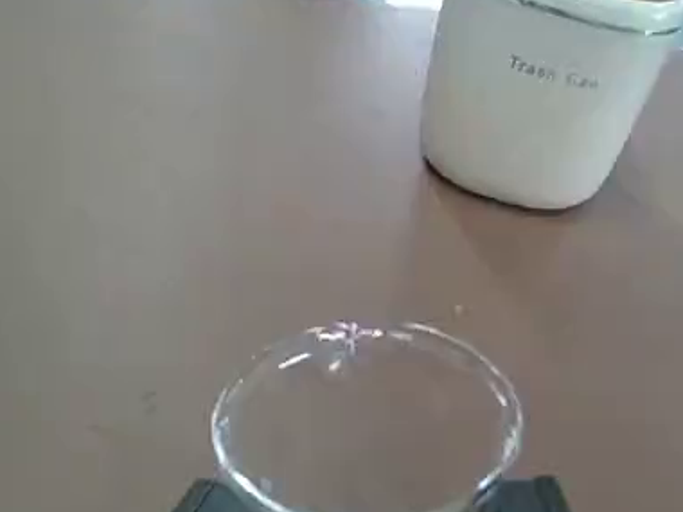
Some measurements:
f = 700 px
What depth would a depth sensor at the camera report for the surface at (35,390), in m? 0.279 m.
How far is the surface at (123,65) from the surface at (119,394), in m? 0.286 m.
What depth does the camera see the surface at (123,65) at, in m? 0.493 m.
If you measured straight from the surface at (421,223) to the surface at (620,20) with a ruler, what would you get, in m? 0.149 m.
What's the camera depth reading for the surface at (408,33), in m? 0.617 m.
